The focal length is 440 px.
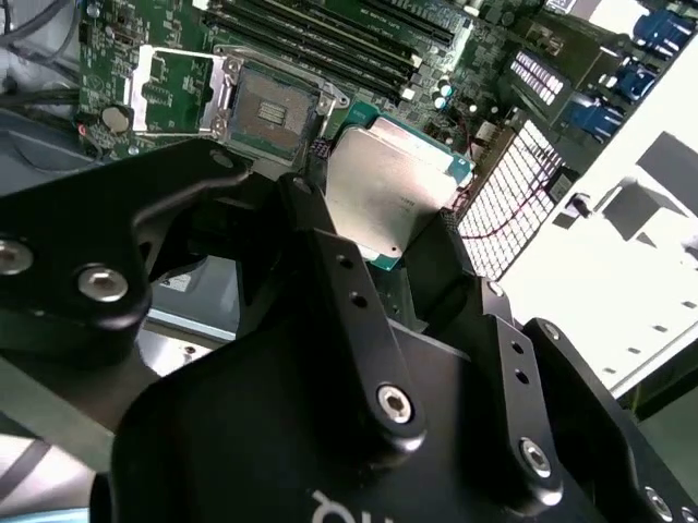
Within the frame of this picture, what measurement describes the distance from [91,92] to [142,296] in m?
0.336

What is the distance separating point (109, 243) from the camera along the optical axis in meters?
0.070

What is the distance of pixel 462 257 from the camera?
0.451ft

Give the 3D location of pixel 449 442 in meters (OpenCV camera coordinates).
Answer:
(0.018, 0.032, 0.074)

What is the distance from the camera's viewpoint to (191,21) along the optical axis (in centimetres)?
29.4

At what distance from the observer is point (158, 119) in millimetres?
337

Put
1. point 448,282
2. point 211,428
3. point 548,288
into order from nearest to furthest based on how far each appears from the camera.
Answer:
point 211,428 → point 448,282 → point 548,288

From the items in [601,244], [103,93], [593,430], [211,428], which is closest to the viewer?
[211,428]

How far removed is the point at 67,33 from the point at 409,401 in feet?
1.241

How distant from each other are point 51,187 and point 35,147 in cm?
33.5

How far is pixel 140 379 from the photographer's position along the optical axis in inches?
2.66

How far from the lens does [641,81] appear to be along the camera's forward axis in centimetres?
18.8

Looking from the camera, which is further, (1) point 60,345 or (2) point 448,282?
(2) point 448,282

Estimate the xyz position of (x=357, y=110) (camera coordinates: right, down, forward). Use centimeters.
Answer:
(0.4, -5.2, 15.0)

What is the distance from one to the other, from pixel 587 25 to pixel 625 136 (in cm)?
8.0

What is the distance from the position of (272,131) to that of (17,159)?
0.626ft

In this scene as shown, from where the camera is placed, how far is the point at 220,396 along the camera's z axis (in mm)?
62

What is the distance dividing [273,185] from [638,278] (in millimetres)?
449

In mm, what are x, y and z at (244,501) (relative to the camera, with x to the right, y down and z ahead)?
(-12, 30, 53)

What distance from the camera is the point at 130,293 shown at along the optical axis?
0.065m

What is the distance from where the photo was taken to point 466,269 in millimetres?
132

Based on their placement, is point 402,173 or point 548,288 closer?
point 402,173

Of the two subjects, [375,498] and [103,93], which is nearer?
[375,498]
